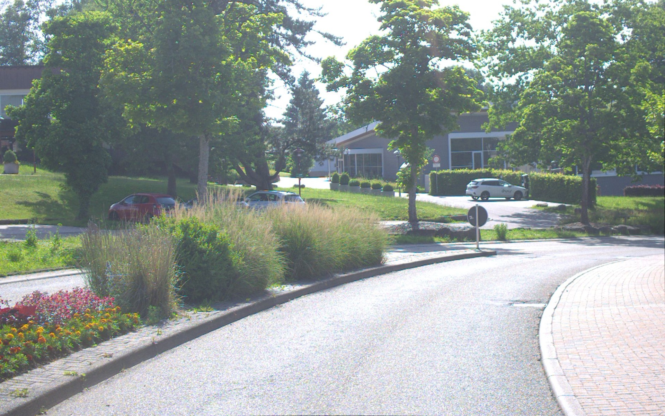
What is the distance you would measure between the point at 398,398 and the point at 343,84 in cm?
3614

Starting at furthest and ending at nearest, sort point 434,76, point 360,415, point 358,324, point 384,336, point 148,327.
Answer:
point 434,76
point 358,324
point 384,336
point 148,327
point 360,415

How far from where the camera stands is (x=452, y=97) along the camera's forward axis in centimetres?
4498

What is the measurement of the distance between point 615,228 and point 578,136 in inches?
187

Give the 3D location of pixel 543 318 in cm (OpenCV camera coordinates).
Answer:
(269, 143, 1495)

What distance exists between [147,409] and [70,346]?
1814mm

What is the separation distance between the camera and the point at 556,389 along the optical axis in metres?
9.22

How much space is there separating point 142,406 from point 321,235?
35.7 ft

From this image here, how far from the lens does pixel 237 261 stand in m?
15.0

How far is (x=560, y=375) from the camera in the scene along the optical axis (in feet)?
32.5

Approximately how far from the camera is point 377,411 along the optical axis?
8.38 m

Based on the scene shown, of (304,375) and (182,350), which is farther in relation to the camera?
(182,350)

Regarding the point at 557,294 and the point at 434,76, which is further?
the point at 434,76

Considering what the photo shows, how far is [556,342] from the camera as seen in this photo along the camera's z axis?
12058 millimetres

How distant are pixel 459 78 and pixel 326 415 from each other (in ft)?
125

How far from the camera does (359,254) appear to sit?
2156cm

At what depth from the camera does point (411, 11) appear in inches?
1739

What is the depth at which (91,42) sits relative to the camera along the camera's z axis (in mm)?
50799

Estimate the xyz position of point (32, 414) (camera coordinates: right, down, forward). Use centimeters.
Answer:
(-195, 136, 776)

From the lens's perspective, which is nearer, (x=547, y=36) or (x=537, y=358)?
(x=537, y=358)

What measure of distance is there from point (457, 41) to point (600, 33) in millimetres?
14897

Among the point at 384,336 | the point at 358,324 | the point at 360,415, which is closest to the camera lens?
the point at 360,415

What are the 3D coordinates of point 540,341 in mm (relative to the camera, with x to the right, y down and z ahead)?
(2210, 1438, 12465)
